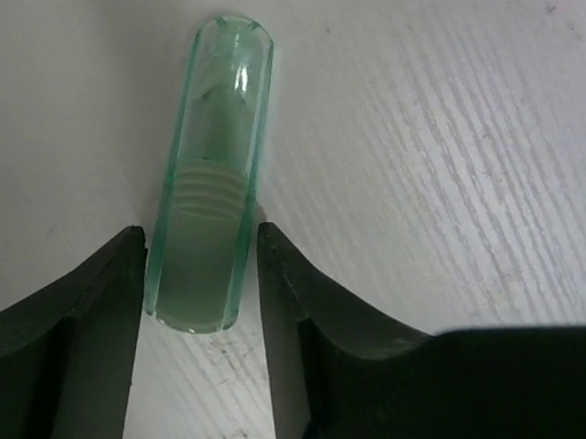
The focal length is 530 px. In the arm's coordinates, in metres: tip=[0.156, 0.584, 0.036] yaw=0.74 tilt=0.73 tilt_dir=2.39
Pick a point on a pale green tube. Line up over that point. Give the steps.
Pale green tube: pixel (197, 260)
Spot straight below the gripper: (200, 235)
Offset right in the image ≈ 0.000 m
Offset up in the image ≈ -0.006 m
Image right, in the arm's axes = (cos(yaw), sin(yaw)) = (cos(0.74), sin(0.74)) = (0.738, 0.674)
Image up, in the arm's axes = (-sin(yaw), cos(yaw)) = (-0.674, 0.738)
Move = offset right * image right + offset up * image up = 0.000 * (0.738, 0.674) + (-0.006) * (-0.674, 0.738) = (0.004, -0.004) m
New position = tip + move = (0.156, 0.584) + (0.004, -0.004) = (0.160, 0.580) m
Length of the move = sqrt(0.004^2 + (-0.004)^2) = 0.006 m
Lined up before the move (within 0.02 m)? 0.006 < 0.02, so yes
